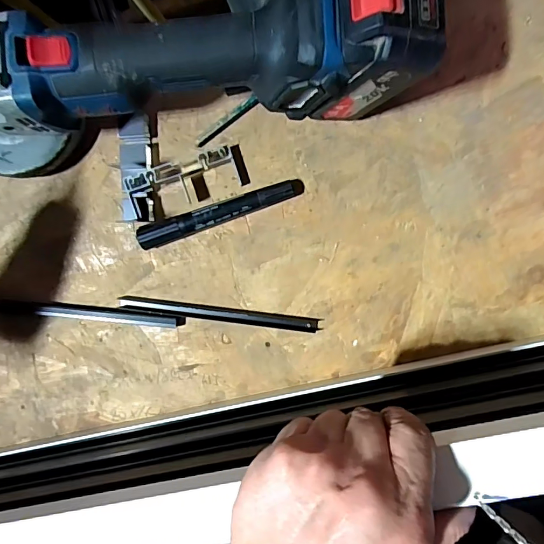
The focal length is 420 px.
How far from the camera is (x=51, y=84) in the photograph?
28.1 centimetres

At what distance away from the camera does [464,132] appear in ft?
1.115

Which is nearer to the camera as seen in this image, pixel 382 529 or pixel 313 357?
pixel 382 529

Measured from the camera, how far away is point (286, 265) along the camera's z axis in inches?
14.48

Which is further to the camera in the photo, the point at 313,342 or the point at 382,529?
the point at 313,342

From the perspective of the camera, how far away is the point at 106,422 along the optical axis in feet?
1.321

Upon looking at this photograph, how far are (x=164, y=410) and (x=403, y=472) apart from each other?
9.93 inches

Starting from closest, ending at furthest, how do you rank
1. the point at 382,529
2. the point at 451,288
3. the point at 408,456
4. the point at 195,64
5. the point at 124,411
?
the point at 382,529
the point at 408,456
the point at 195,64
the point at 451,288
the point at 124,411

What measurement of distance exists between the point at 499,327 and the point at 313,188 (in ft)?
0.635

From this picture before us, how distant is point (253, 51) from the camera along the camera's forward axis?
268 mm

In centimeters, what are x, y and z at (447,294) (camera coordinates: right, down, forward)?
(14.7, 1.9, 35.3)

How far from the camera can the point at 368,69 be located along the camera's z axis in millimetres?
252

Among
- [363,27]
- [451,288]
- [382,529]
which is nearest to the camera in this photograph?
[382,529]

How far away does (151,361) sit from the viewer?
1.287 ft

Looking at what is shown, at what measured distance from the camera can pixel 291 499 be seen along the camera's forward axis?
209 mm

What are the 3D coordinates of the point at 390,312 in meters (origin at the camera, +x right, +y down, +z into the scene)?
(0.101, 0.035, 0.361)

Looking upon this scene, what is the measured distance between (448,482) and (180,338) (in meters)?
0.245

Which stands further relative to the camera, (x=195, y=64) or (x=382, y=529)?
(x=195, y=64)

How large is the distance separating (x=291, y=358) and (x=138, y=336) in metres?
0.143

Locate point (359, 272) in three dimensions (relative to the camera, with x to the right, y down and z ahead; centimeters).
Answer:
(7.5, 0.0, 36.1)

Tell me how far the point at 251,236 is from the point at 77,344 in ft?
0.645

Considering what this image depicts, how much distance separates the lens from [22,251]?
401mm

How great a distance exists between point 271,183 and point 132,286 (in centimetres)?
15.8
